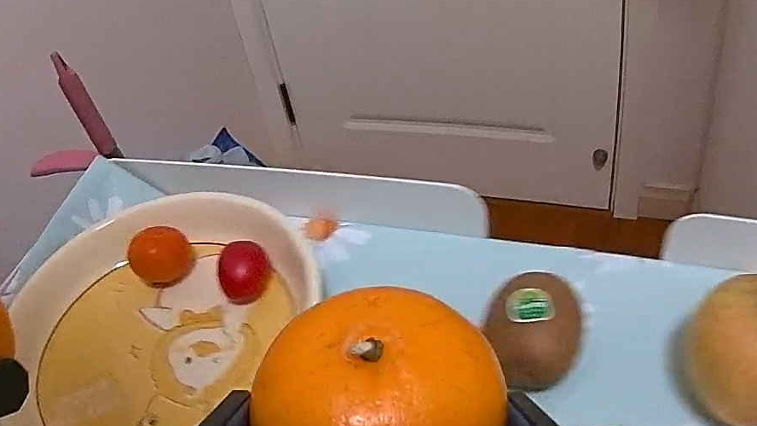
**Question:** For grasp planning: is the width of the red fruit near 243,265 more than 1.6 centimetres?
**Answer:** yes

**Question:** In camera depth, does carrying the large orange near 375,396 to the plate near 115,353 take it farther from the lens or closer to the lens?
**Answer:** farther

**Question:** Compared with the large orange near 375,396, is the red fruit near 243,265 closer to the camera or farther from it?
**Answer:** farther

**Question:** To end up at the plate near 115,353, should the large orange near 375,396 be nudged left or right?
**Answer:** left

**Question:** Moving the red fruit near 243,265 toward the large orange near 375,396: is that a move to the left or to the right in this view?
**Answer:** right

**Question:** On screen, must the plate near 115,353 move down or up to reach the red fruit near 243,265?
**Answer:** up

